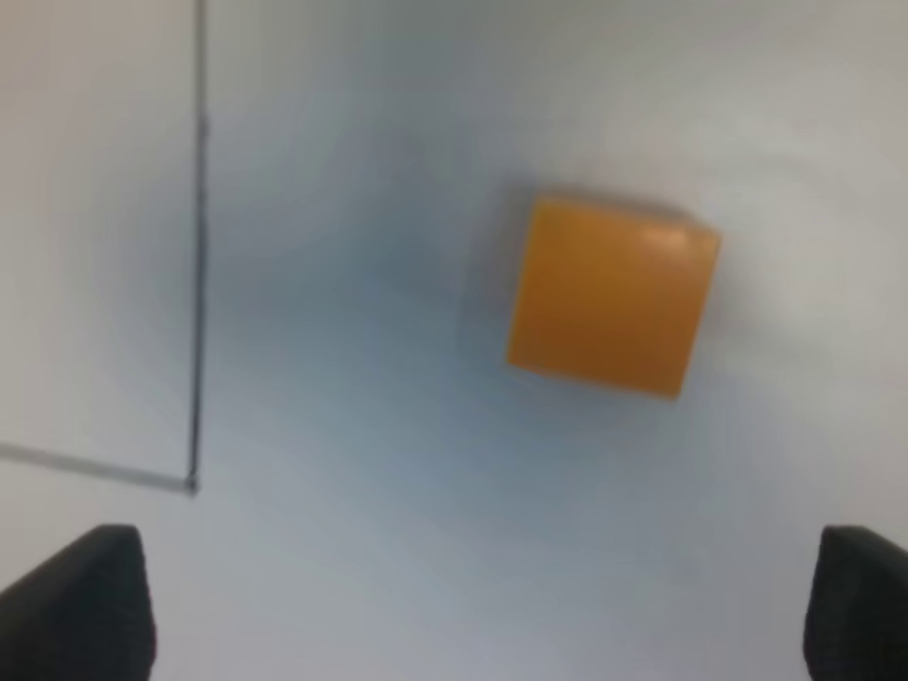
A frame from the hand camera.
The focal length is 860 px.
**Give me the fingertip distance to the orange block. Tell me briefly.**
90 millimetres, roughly.

